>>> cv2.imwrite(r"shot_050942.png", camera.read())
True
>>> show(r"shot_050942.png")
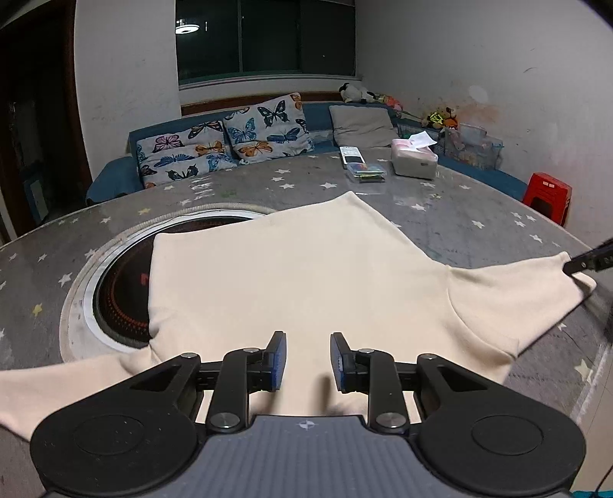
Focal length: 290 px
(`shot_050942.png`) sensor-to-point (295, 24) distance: 7.2ft
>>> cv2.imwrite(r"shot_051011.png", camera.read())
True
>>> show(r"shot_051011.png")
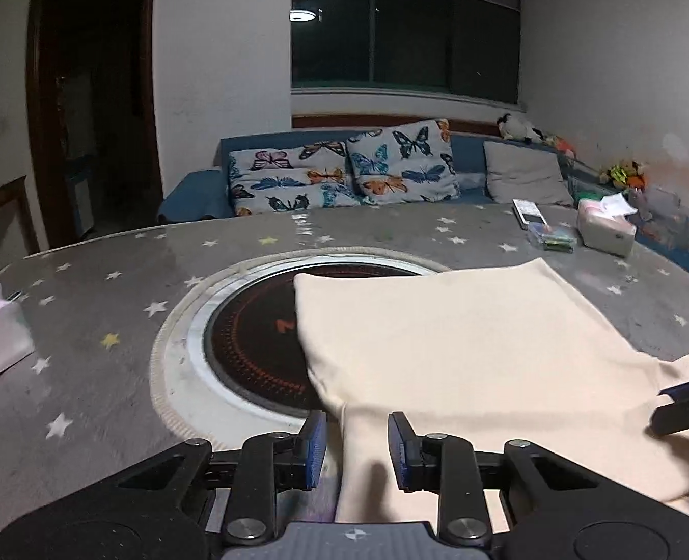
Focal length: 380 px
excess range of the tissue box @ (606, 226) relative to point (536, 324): 0.6ft
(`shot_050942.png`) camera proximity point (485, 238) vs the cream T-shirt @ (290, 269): the cream T-shirt @ (290, 269)
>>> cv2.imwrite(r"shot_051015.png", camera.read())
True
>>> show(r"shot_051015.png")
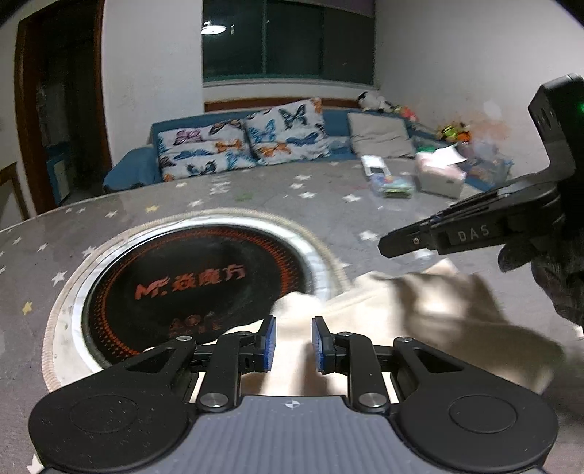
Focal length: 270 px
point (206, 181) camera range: 1.6ft
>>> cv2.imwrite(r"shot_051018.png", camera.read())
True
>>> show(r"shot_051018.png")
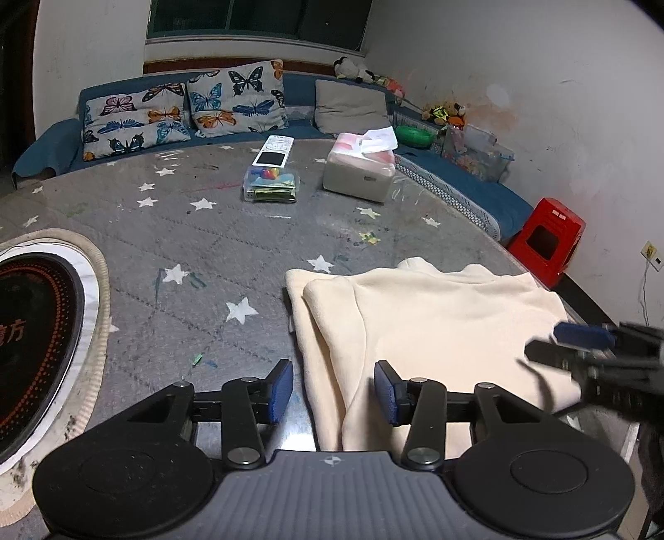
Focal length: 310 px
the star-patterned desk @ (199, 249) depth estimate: 0.9ft
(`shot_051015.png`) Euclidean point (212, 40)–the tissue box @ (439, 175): 8.9ft
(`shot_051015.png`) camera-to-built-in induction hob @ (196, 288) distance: 0.8ft
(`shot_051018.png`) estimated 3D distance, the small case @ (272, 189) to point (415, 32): 9.0ft
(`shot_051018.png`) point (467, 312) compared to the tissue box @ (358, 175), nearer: point (467, 312)
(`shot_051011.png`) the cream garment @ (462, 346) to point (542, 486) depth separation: 0.7ft
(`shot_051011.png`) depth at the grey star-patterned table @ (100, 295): 1.2ft
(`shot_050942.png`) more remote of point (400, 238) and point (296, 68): point (296, 68)
